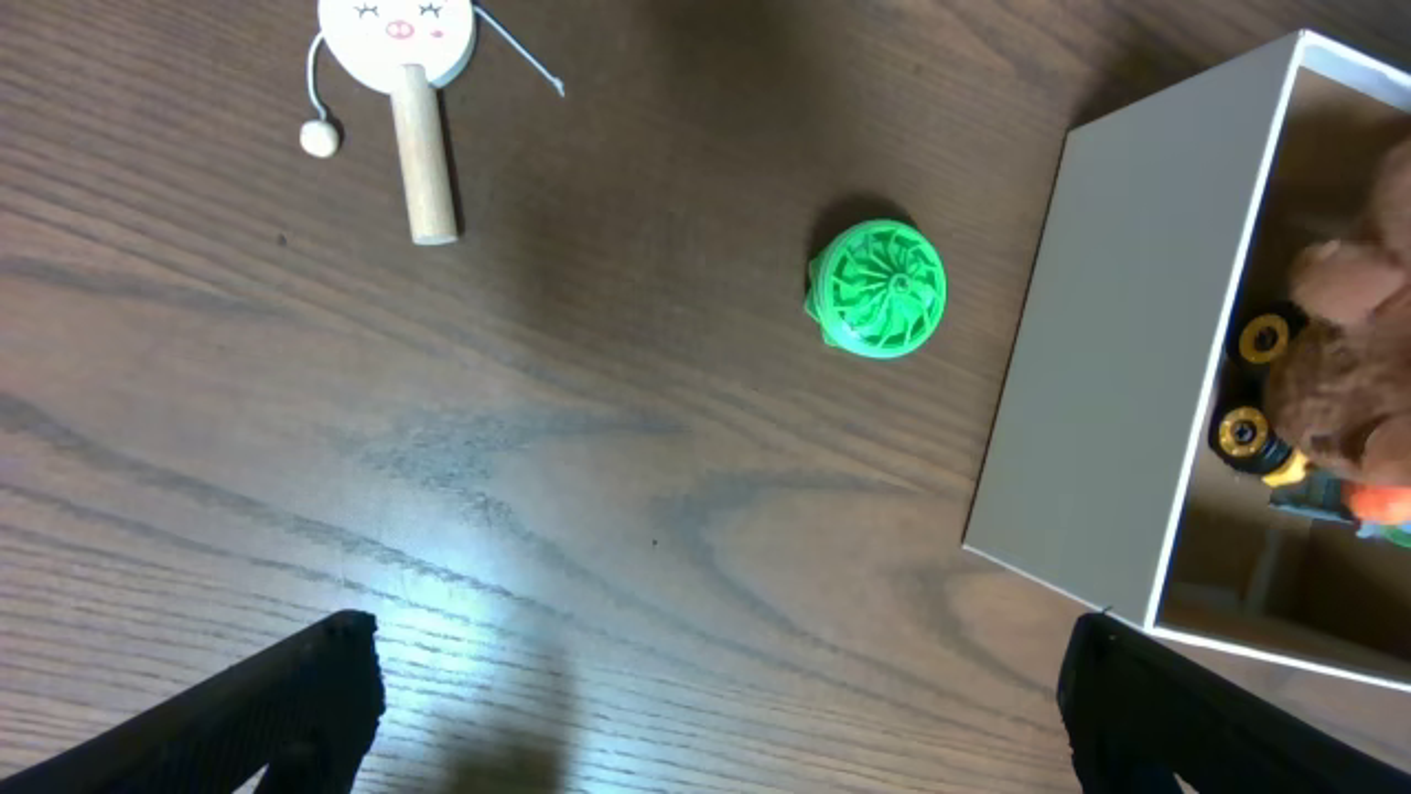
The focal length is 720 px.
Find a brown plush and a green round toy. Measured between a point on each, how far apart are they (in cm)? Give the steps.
Brown plush: pixel (1339, 382), depth: about 24.3 cm
Green round toy: pixel (874, 305), depth: about 26.4 cm
Difference across the image: about 15.8 cm
Depth difference = 26.4 - 24.3 = 2.1 cm
Straight-line distance = sqrt(difference across the image^2 + depth difference^2) = sqrt(15.8^2 + 2.1^2) = 15.9 cm
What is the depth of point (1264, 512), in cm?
33.7
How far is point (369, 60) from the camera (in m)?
0.240
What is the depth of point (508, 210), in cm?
26.2
